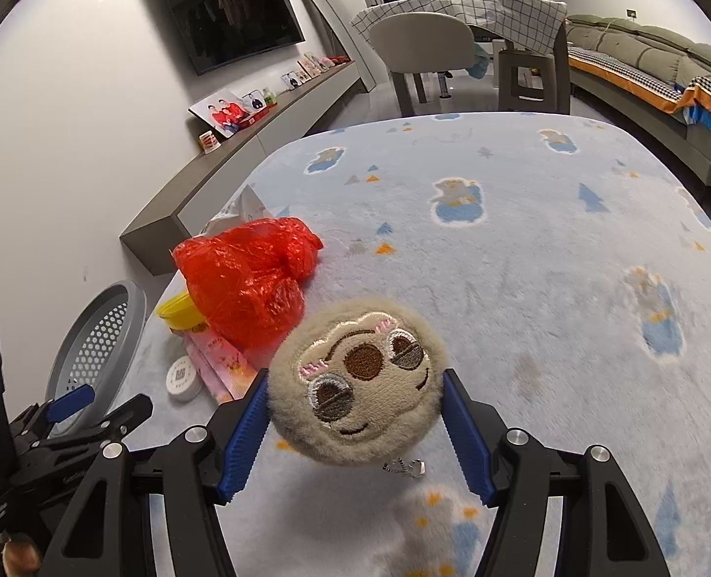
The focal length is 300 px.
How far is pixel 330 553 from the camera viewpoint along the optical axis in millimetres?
117

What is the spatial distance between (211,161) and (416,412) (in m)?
1.080

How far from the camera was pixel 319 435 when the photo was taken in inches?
3.63

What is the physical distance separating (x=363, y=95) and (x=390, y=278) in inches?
122.58

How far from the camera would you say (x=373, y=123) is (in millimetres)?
501

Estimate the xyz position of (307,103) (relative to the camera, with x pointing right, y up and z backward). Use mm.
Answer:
(-266, 1042, -1456)

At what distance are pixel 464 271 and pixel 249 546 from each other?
244 millimetres

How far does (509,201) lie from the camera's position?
0.262 meters

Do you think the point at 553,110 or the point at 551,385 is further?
the point at 553,110

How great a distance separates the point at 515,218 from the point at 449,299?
0.374 ft

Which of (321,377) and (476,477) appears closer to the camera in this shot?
(476,477)

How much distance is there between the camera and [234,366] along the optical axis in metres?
0.197

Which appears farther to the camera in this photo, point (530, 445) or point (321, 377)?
point (321, 377)

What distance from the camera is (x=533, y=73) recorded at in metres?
2.153

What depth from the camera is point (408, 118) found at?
0.481 m

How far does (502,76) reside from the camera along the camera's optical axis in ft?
3.567

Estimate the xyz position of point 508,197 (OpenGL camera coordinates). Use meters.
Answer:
(0.153, 0.094, -0.268)

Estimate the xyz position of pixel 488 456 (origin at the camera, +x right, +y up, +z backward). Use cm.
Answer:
(3.4, -4.3, -6.4)

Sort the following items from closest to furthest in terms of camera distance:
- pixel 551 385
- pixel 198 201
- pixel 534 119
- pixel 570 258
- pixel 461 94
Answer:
pixel 551 385 < pixel 570 258 < pixel 534 119 < pixel 198 201 < pixel 461 94

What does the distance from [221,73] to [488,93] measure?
2.093 m

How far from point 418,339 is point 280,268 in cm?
15.0

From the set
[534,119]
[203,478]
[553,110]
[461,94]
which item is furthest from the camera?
[461,94]

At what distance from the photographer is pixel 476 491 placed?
0.063 metres
